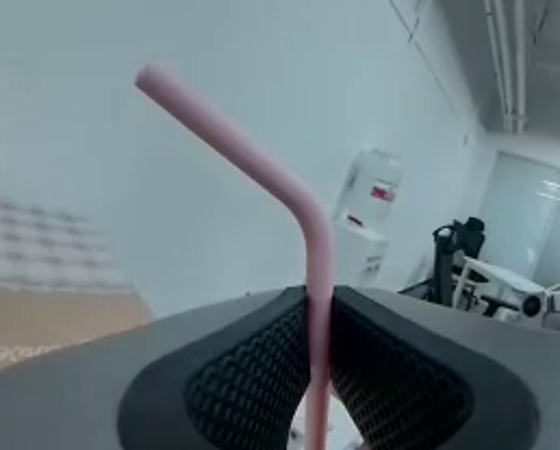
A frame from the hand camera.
The actual distance between the spot at 469,164 and the spot at 181,20 is close to 397 cm.
The range offset of the spot at 411,44 beyond the spot at 311,125 is 32 cm.
Seen from the camera, the spot at 352,133 lies at a depth of 161 cm.
The spot at 172,157 has a depth from the camera of 98 cm.
The camera sees the spot at 469,164 at a depth of 370 cm.
